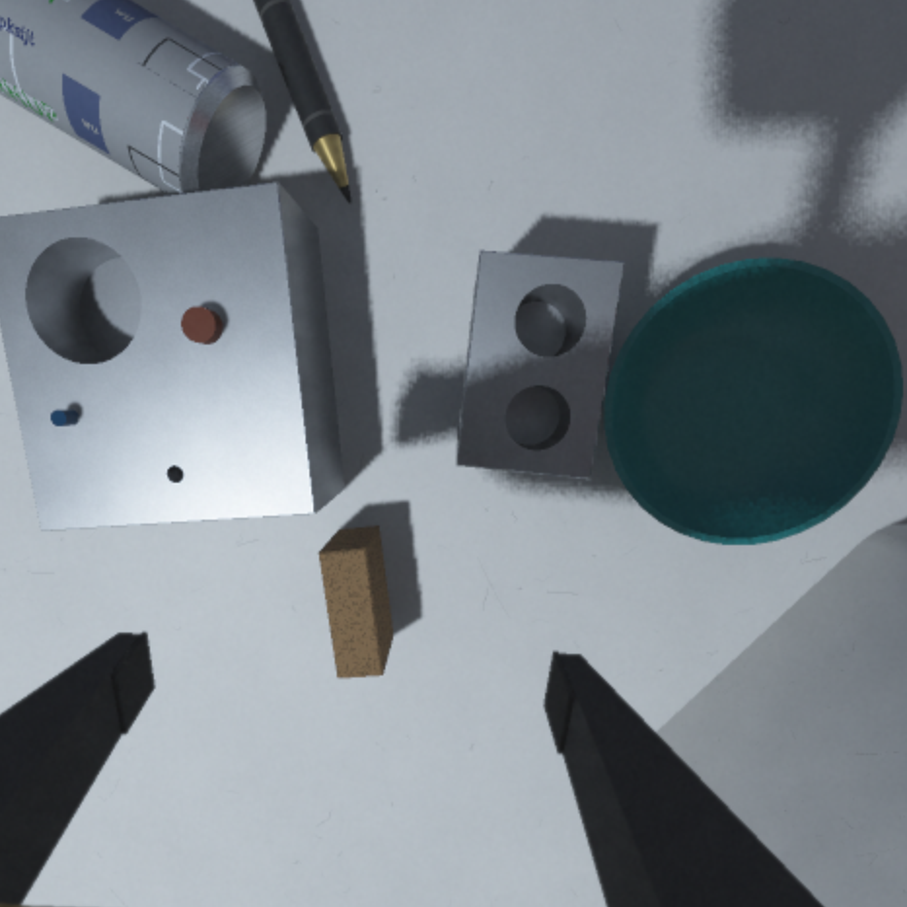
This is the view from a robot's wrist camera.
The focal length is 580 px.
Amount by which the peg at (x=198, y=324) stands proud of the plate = 7 mm
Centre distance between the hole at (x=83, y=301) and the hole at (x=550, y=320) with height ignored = 164 mm
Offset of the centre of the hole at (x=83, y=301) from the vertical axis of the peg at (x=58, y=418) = 42 mm
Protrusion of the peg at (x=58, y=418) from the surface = 7 mm
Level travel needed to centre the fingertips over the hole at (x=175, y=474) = 88 mm
